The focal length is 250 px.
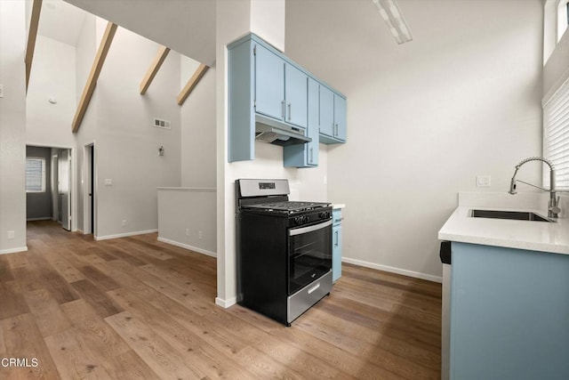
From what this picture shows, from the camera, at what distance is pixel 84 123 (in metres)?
5.80

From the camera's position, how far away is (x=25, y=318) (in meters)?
2.14

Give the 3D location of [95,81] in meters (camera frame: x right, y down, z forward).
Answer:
(-3.91, -2.25, 5.19)

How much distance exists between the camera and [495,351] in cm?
104

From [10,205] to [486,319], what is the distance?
640 centimetres

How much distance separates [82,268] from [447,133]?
197 inches

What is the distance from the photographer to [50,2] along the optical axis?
551cm

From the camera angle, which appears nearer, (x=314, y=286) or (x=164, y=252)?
(x=314, y=286)

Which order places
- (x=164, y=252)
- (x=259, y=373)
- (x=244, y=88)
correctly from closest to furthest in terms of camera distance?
1. (x=259, y=373)
2. (x=244, y=88)
3. (x=164, y=252)

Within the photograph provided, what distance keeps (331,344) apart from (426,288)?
156 centimetres

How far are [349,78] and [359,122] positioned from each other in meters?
0.65

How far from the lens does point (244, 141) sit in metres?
2.20

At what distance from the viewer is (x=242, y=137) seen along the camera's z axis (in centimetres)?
222

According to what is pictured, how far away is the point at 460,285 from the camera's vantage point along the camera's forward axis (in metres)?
1.09

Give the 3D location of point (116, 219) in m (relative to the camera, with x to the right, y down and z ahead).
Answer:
(-3.69, 0.65, 5.51)

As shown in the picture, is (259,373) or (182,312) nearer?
(259,373)

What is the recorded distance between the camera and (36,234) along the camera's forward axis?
5805mm

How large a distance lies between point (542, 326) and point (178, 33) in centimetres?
489

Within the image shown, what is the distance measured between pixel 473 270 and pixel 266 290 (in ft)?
5.15

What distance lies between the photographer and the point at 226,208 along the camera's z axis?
2.35 m

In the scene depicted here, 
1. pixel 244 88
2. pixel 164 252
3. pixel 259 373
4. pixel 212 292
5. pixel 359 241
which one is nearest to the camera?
pixel 259 373

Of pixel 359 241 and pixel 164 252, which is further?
pixel 164 252

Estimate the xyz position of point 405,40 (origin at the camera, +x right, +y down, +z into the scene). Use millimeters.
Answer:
(1331, -1638, 2748)
